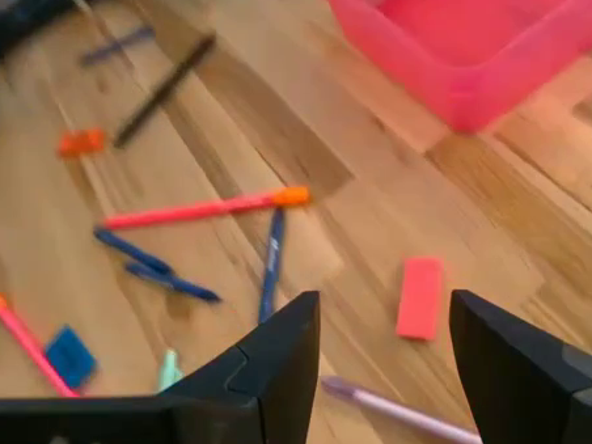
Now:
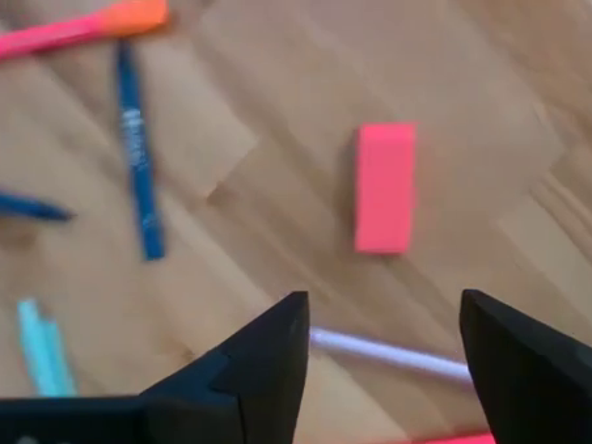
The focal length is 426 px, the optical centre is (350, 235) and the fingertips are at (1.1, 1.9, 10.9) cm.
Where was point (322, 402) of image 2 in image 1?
out of view
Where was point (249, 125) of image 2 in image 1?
[341, 256]
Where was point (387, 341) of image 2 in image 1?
[409, 406]
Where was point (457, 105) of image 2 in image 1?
[470, 251]
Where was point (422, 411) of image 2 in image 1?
out of view
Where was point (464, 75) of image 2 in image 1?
[475, 235]
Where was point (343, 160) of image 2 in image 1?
[395, 279]
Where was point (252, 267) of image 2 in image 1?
[324, 344]
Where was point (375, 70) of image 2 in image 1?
[421, 230]
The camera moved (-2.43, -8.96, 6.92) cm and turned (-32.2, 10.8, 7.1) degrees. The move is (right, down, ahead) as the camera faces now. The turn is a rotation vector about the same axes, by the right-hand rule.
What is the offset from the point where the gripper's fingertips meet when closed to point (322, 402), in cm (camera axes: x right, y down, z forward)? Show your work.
Same point in image 1: out of view, so can't triangulate
Depth ≈ 18.6 cm
Right of the camera = (x - centre x) · depth / focal length = (322 - 350) · 18.6 / 426 = -1.2 cm
Down from the camera = (y - centre y) · depth / focal length = (402 - 235) · 18.6 / 426 = 7.3 cm
From the fingertips = (right, down, depth) - fingertips = (-1.2, 7.3, 18.6) - (1.1, 1.9, 10.9) = (-2.3, 5.4, 7.7) cm
Between the fingers? no
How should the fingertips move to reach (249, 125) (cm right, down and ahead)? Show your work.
Same point in image 1: (341, 256)
Lens distortion: small
With the camera's turn undone = (341, 256) rotated by (32.2, -10.8, -7.1) degrees = (236, -1)
Shift in y = -1 - 125 = -126 px
Pixels from centre = -1 - 235 = -236 px
Depth = (focal length · move down - pixels from centre · move ahead) / shift = (426 · (-8.96) - (-236) · 6.92) / (-126) = (-3816.96 - (-1633.12)) / (-126) = -2183.84 / (-126) = 17.3 cm
Right of the camera = (x - centre x) · depth / focal length = (249 - 350) · 17.3 / 426 = -4.1 cm
Down from the camera = (y - centre y) · depth / focal length = (125 - 235) · 17.3 / 426 = -4.5 cm
From the fingertips = (right, down, depth) - fingertips = (-4.1, -4.5, 17.3) - (1.1, 1.9, 10.9) = (-5.2, -6.4, 6.4) cm
Between the fingers? no
